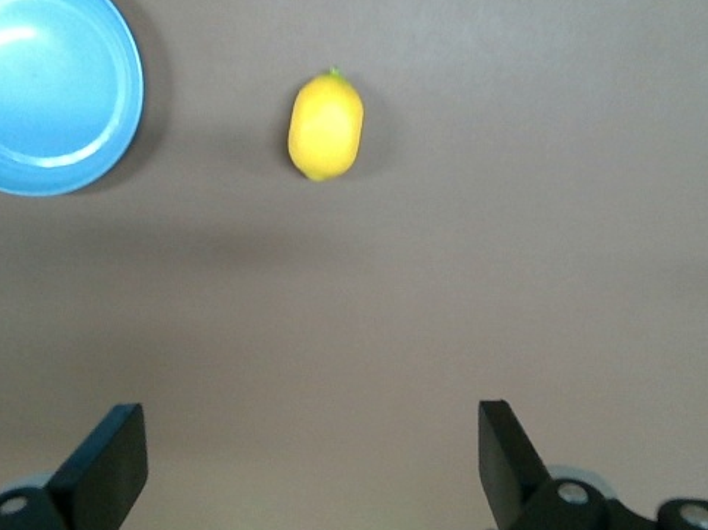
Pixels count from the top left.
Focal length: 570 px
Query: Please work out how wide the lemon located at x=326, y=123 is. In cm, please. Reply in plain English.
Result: The lemon located at x=326, y=123 is roughly 5.7 cm across.
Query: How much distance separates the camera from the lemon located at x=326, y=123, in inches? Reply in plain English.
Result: The estimated depth of the lemon located at x=326, y=123 from the camera is 17.5 in.
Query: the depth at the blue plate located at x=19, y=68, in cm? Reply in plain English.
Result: The blue plate located at x=19, y=68 is at a depth of 48.0 cm.
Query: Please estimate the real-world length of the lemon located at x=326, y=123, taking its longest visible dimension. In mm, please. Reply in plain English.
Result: From one end to the other, the lemon located at x=326, y=123 is roughly 92 mm.
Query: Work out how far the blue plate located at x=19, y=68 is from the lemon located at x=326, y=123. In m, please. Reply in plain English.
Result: A string stretched from the blue plate located at x=19, y=68 to the lemon located at x=326, y=123 would measure 0.271 m.
